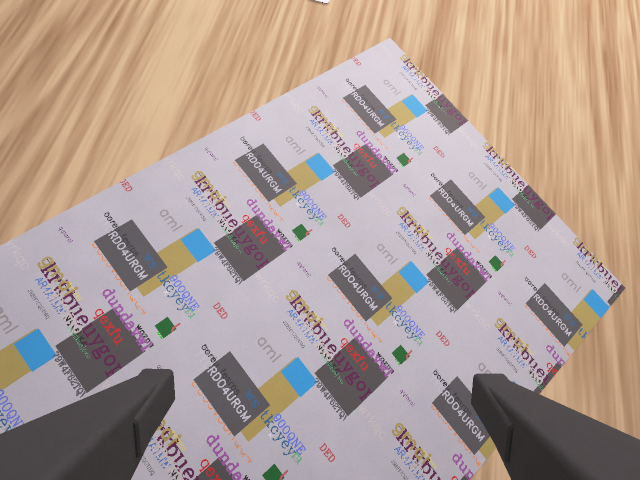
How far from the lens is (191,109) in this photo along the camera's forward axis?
0.733 feet

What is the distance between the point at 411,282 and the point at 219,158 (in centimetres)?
11.9

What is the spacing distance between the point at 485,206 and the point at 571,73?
14.2 cm

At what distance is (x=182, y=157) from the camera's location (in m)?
0.213

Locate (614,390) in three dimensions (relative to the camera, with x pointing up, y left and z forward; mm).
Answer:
(-79, -155, 218)

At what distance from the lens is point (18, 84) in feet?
0.683

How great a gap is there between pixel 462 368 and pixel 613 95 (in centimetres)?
23.7

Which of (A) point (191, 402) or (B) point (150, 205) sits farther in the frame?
(B) point (150, 205)

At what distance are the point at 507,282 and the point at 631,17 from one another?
274 millimetres

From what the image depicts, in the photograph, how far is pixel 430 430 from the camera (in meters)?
0.191

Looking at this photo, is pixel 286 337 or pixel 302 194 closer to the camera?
pixel 286 337

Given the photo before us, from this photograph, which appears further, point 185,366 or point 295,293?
point 295,293

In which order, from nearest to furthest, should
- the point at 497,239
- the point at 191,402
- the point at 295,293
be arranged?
the point at 191,402, the point at 295,293, the point at 497,239

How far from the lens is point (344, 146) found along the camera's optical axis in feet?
0.772

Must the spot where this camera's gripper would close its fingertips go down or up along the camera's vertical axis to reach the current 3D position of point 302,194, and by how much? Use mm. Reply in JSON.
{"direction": "up", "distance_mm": 63}

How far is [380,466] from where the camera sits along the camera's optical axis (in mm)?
182

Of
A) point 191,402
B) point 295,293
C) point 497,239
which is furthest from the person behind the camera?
point 497,239

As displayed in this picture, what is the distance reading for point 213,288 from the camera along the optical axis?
193 millimetres

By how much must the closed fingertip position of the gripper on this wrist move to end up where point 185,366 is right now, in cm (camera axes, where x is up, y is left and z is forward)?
(-1.6, 5.9, 7.0)

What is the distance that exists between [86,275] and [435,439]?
6.85 inches

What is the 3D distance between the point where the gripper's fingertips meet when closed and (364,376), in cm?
9.0

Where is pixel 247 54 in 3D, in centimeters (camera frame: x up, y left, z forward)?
(10.9, 4.3, 24.4)

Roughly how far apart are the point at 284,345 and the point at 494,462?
0.366ft

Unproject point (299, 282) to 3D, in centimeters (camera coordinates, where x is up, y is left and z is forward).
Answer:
(-2.1, 1.0, 20.3)

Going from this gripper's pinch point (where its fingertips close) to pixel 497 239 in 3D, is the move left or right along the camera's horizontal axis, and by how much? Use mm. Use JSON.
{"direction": "right", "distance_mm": 100}

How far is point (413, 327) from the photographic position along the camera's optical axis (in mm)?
207

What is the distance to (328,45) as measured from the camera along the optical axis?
0.259 meters
